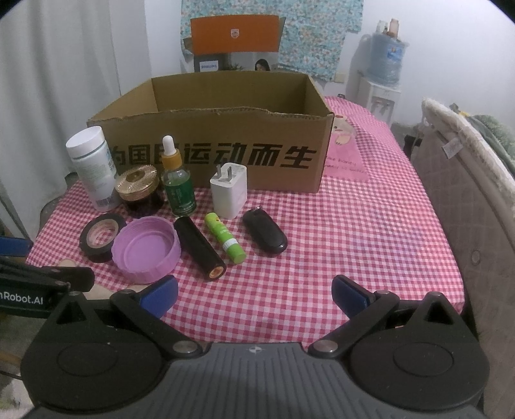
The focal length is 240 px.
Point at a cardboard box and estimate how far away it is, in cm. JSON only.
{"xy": [269, 122], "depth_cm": 22.8}
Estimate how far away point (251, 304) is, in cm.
19.3
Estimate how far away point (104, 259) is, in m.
0.215
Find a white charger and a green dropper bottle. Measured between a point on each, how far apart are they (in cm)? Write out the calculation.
White charger: pixel (229, 180), depth ≈ 23.9 cm
Green dropper bottle: pixel (176, 178), depth ≈ 23.0 cm
Offset in the image plane ≈ 5.4 cm
Depth offset = 23.9 - 23.0 = 0.9 cm
Distance = sqrt(offset in the image plane^2 + depth offset^2) = sqrt(5.4^2 + 0.9^2) = 5.5 cm
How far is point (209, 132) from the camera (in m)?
0.241
